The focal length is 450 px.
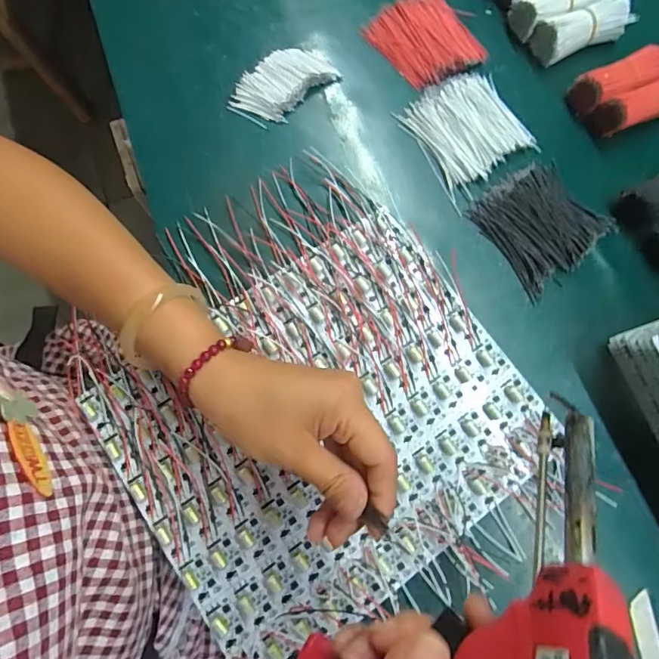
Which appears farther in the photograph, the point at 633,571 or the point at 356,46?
the point at 356,46

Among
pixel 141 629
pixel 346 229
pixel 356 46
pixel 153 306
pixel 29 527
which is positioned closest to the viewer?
pixel 29 527

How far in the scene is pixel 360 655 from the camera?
199mm

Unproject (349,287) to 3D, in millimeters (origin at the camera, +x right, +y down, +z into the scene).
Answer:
(16, -34, 371)

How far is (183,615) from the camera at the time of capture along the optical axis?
0.37 m

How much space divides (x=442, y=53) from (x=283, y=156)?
186 millimetres

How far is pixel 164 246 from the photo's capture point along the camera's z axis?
0.38 metres

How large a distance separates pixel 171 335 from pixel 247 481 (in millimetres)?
130

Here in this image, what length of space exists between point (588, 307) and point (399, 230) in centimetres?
17.2

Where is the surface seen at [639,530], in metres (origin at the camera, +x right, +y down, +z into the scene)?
(0.233, 0.151, 0.340)

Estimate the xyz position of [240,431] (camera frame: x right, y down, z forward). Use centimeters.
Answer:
(-4.8, 5.5, 24.6)

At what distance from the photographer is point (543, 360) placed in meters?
0.37

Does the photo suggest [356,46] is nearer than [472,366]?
No

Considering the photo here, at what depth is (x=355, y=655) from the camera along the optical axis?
0.655 ft

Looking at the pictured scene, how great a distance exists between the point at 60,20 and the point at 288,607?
151.2 centimetres

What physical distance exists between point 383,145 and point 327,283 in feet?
0.49

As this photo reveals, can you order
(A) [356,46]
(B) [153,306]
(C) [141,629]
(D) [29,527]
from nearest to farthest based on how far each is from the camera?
(D) [29,527]
(B) [153,306]
(C) [141,629]
(A) [356,46]

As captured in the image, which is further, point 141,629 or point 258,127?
point 258,127

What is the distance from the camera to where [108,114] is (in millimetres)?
1205

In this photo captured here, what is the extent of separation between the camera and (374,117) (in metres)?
0.42

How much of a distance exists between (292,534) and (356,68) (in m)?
0.41

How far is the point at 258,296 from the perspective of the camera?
1.196 ft

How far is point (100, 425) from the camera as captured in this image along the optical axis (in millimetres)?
335
